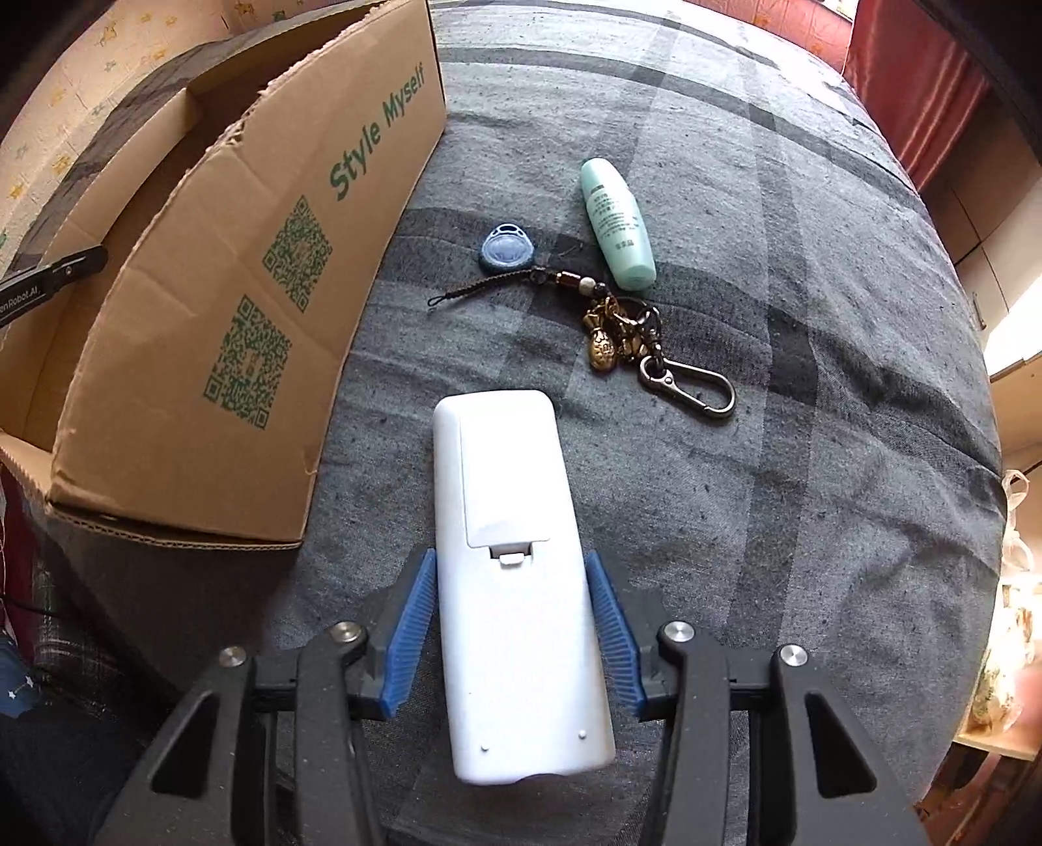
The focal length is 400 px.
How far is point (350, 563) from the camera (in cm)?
14.2
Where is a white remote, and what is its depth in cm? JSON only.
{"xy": [521, 586], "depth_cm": 10.9}
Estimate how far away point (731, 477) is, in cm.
14.5
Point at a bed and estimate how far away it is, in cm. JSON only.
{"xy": [815, 456], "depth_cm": 14.4}
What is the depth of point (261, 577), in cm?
14.0
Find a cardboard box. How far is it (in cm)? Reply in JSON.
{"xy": [215, 313], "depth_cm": 8.1}
